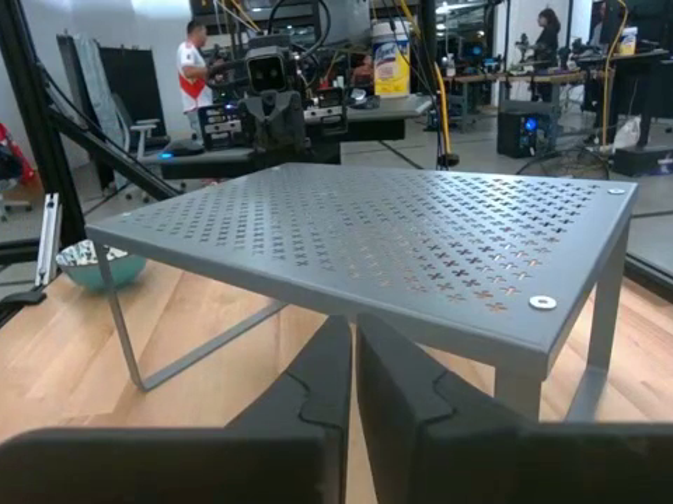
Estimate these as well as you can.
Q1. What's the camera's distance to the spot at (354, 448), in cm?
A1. 31.1

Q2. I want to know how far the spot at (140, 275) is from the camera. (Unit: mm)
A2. 626

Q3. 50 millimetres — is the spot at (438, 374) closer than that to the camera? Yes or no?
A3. no

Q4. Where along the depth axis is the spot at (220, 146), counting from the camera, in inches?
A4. 23.0

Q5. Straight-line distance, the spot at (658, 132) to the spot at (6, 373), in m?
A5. 5.475

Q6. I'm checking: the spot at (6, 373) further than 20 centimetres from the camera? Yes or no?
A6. yes

